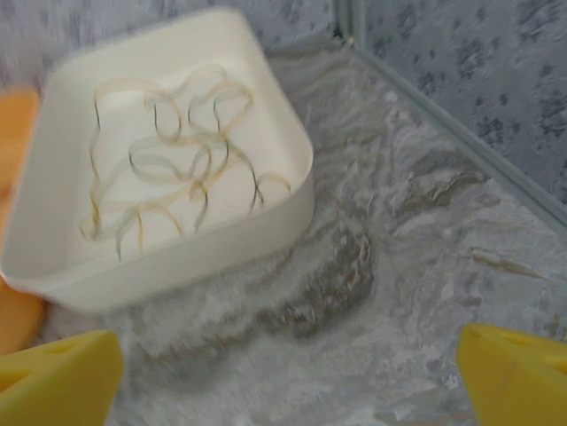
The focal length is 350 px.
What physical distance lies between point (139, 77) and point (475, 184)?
0.448 meters

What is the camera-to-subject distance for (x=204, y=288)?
29.9 cm

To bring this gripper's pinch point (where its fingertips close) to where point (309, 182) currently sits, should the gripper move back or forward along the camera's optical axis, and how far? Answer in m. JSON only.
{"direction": "forward", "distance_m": 0.169}

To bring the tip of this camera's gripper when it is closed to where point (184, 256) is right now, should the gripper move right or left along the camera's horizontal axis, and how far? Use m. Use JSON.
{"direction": "left", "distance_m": 0.076}

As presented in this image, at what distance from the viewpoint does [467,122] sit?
0.412 metres

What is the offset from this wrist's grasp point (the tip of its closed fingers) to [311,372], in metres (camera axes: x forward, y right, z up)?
(0.150, 0.018, -0.077)

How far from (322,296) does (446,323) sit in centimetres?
9.1

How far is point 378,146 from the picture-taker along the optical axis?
1.192 feet

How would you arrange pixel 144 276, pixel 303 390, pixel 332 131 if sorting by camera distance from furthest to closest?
pixel 332 131, pixel 144 276, pixel 303 390

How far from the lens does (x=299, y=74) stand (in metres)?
0.472

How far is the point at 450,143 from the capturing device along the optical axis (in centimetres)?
34.9

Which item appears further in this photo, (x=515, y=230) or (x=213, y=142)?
(x=213, y=142)

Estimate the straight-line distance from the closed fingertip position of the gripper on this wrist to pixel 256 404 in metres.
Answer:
0.175

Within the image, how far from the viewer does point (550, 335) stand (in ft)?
0.757

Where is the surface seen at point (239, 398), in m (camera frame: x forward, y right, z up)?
(0.241, -0.032, -0.130)

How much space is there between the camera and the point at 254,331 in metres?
0.268

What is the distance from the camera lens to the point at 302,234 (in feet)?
1.010

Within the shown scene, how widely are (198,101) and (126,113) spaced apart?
4.19 inches

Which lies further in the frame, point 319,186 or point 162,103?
point 162,103

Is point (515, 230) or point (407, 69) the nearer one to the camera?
point (515, 230)

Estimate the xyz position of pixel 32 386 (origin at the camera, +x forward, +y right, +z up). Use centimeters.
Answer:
(6.5, -4.8, -3.3)

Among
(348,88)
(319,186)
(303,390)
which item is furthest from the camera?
(348,88)

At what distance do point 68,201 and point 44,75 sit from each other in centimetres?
21.9

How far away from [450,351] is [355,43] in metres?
0.495

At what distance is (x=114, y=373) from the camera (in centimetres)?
9.2

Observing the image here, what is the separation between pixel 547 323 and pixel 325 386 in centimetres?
15.8

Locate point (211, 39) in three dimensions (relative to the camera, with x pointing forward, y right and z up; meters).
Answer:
(0.482, -0.103, 0.244)
